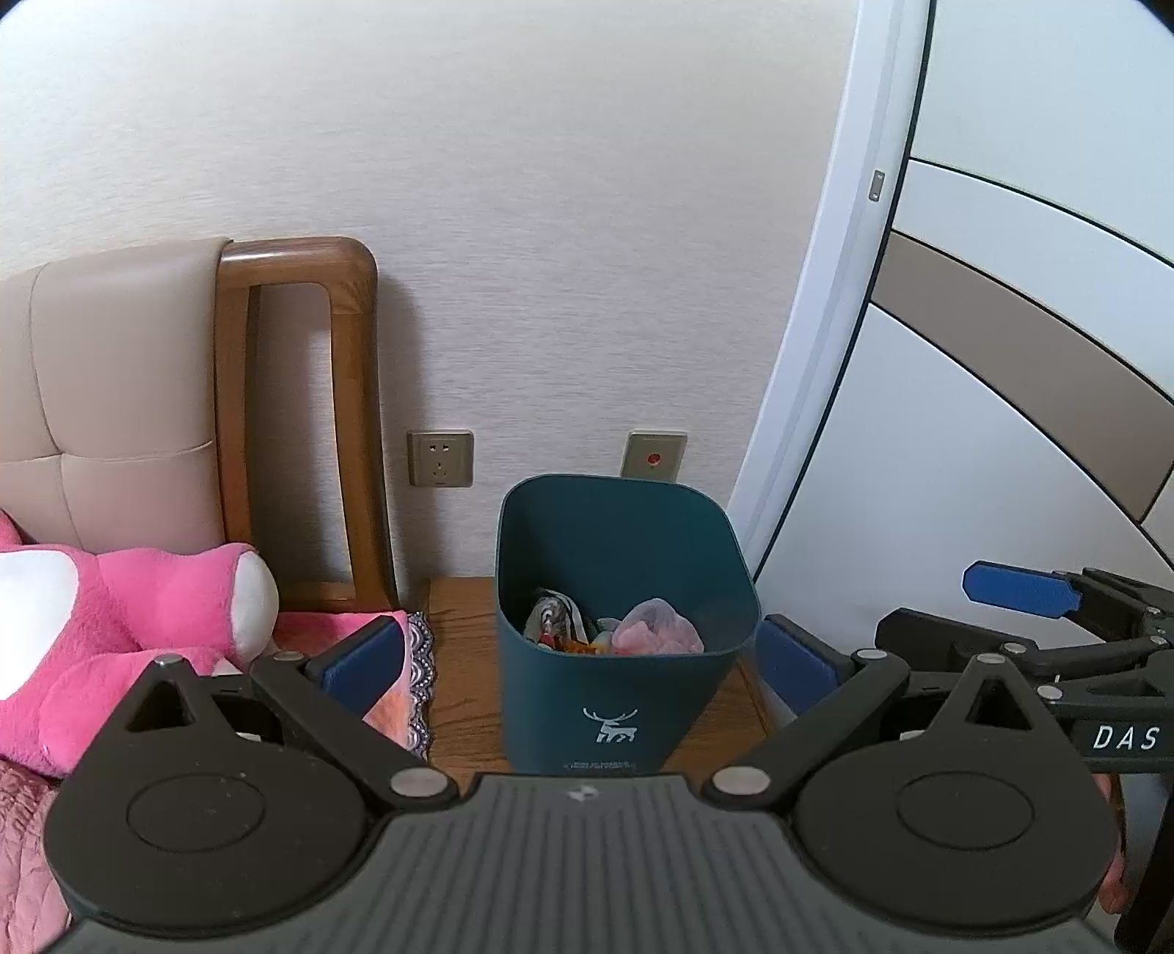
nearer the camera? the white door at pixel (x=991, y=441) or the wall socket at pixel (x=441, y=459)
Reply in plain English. The white door is closer to the camera.
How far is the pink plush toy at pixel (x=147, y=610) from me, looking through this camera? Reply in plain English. I'd estimate 16.2 inches.
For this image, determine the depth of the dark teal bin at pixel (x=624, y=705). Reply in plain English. Looks like 16.1 inches.
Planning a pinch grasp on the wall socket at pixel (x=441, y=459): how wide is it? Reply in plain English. That'd be about 3.2 inches.
